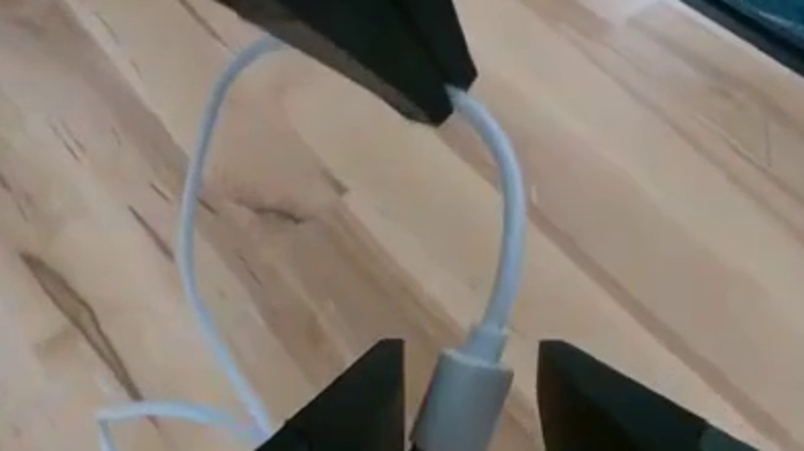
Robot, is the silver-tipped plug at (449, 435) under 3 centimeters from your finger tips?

Yes.

